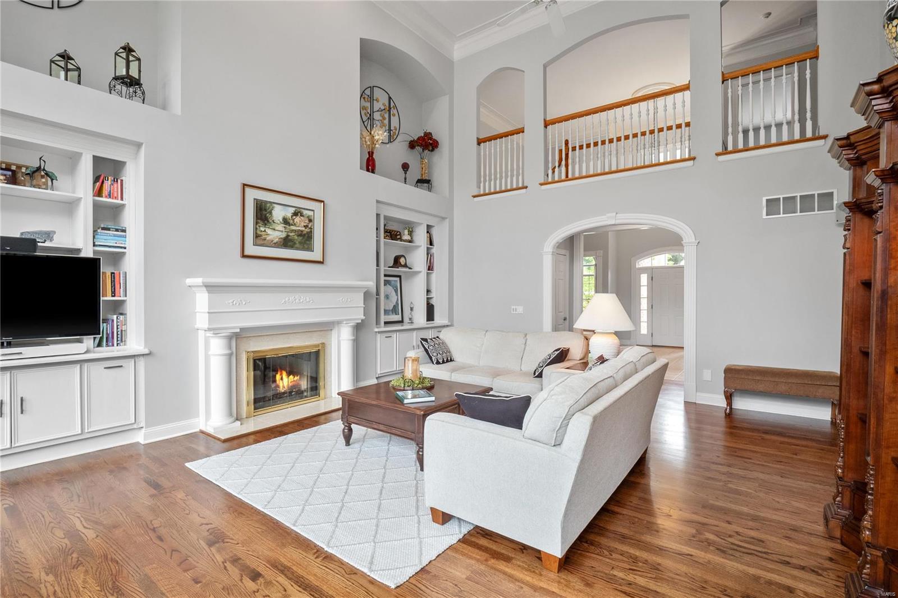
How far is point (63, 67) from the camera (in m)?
3.221
